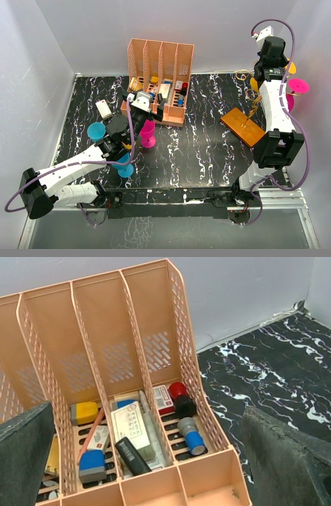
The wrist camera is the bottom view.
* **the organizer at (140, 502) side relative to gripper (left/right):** left
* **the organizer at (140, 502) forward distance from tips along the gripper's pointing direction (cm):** 7.1
